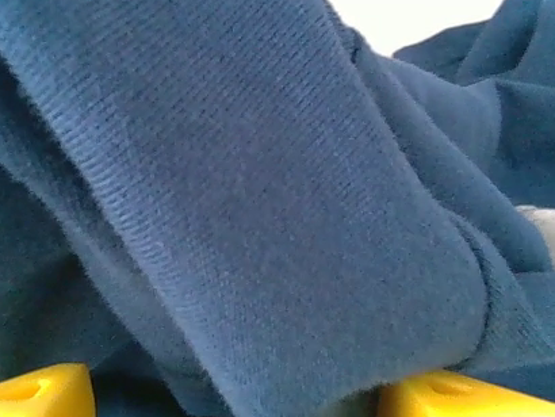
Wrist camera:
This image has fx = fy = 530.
Q: Range to pixel (12, 387)?
[A] 78 millimetres [B] 17 millimetres [C] 166 millimetres [D] 36 millimetres
A: A
Q: Find the real distance, not the image one, between pixel (6, 129) and pixel (452, 386).
[A] 124 millimetres [B] 72 millimetres
A: B
Q: Say the depth of pixel (6, 129).
[A] 60 millimetres [B] 95 millimetres
A: A
